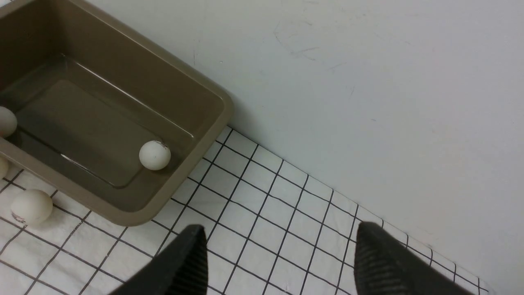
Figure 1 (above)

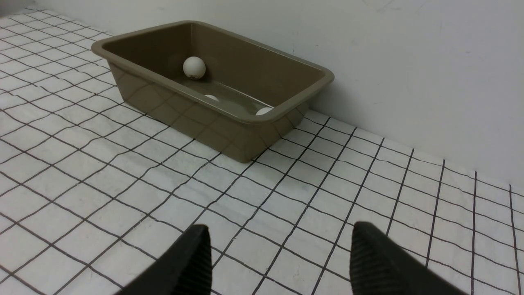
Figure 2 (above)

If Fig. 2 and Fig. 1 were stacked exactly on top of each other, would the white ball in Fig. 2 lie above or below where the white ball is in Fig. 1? above
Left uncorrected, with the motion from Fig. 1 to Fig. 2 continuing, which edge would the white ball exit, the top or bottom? top
